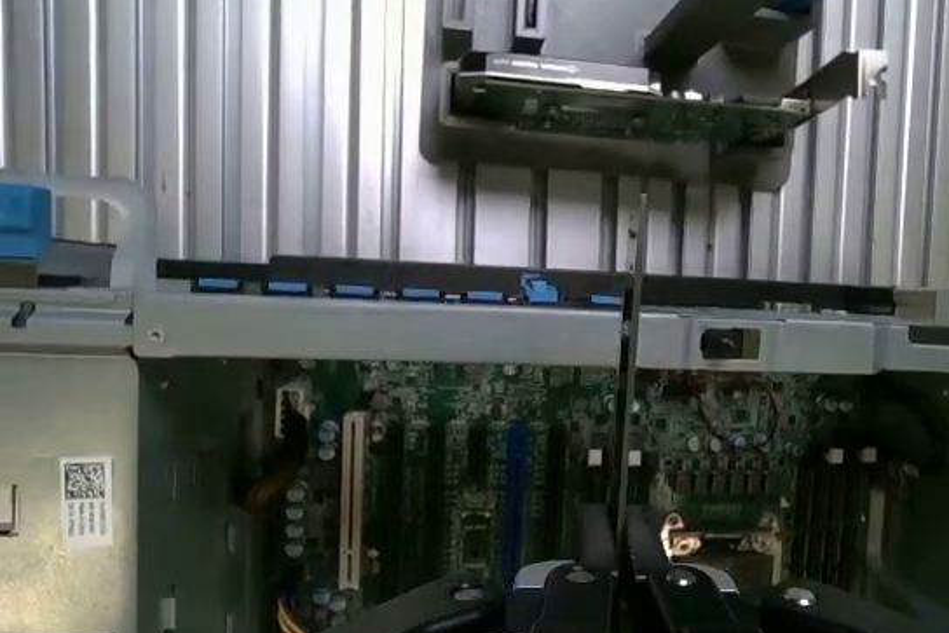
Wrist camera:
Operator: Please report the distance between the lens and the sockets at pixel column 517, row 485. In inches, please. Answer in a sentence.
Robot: The depth of the sockets at pixel column 517, row 485 is 14.2 inches.
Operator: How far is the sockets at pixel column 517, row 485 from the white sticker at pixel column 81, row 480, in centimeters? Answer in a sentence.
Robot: The sockets at pixel column 517, row 485 and the white sticker at pixel column 81, row 480 are 20.7 centimeters apart.
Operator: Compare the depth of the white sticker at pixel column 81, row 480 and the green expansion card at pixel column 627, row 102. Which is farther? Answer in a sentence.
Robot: Ranking the white sticker at pixel column 81, row 480 and the green expansion card at pixel column 627, row 102 by depth, the farther comes out as the green expansion card.
